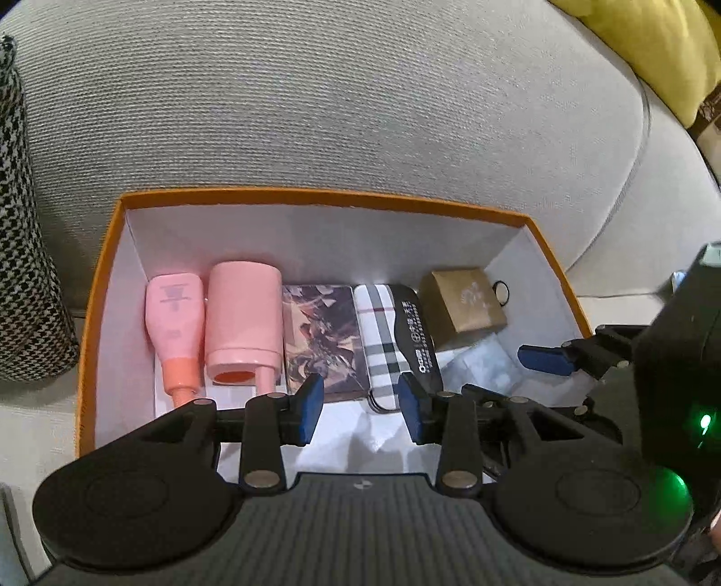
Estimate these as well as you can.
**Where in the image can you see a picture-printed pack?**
(322,334)

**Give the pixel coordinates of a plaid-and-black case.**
(397,334)

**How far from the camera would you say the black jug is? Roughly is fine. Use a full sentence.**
I'd need a view that shows the black jug, and this one doesn't.

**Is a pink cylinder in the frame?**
yes

